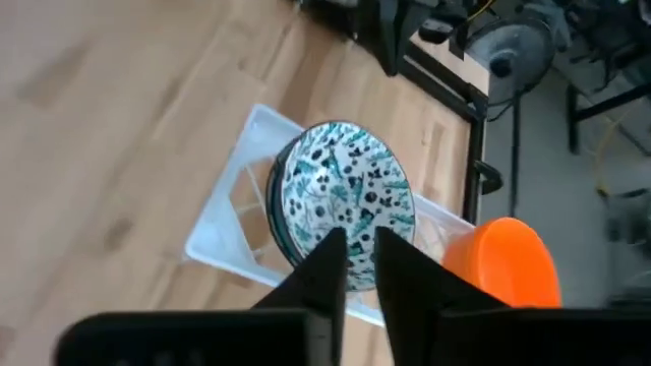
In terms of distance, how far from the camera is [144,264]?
1.121 ft

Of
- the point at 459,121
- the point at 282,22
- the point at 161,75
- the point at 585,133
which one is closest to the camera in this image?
the point at 161,75

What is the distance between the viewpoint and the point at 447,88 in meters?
0.667

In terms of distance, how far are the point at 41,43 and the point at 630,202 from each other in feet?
13.593

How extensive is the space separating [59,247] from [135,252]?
0.212ft

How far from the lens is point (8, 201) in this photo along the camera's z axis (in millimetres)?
303

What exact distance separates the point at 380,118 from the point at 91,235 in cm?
44.0

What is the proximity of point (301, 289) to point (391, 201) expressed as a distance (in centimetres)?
20.0

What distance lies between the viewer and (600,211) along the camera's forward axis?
8.955 feet

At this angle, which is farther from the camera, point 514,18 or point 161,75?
point 514,18

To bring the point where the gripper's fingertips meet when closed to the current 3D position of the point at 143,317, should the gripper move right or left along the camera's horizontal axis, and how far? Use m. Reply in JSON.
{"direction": "left", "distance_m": 0.031}

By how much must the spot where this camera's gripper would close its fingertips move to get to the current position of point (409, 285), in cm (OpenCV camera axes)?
(0.6, 0.3, -4.0)

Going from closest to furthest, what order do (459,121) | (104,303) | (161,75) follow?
(104,303) < (161,75) < (459,121)

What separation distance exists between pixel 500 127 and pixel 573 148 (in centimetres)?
100.5

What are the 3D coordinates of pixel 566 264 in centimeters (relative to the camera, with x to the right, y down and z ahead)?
(163.7, 56.8, 225.7)

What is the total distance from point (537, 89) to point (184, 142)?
319.8cm

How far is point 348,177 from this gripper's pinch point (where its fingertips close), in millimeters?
151

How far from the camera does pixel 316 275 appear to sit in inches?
2.80

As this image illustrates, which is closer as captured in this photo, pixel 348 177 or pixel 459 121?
pixel 348 177

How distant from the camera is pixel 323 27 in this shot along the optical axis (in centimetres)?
56.5

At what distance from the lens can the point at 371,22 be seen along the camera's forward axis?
358 mm

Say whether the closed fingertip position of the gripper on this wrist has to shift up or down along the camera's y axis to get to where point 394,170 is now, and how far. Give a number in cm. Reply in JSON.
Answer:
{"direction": "up", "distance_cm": 2.9}

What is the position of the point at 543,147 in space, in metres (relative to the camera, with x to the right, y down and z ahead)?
(1.679, -0.278, 2.562)

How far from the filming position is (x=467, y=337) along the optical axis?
47mm

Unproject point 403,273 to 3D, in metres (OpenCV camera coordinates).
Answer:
(0.016, 0.020, 0.073)

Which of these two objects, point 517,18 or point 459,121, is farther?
point 517,18

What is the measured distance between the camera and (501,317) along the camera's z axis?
3.9cm
